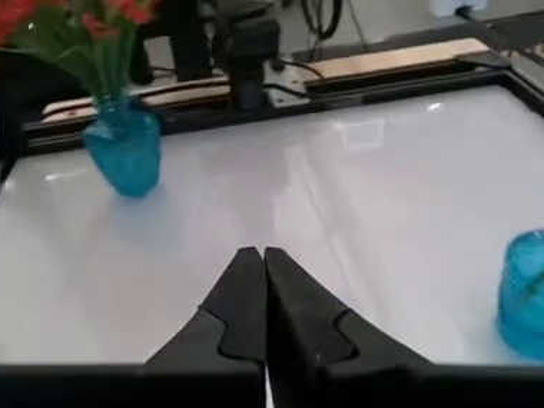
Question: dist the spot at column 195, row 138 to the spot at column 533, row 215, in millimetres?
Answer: Approx. 430 mm

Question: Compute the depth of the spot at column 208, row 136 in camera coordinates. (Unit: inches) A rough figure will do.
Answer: Approx. 27 in

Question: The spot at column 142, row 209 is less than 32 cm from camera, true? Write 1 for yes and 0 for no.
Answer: 0

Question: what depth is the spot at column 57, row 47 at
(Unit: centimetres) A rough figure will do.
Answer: Approx. 42 cm

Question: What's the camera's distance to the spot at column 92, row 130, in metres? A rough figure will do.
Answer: Approx. 0.52 m

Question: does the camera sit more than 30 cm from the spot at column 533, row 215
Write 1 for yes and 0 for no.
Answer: 1

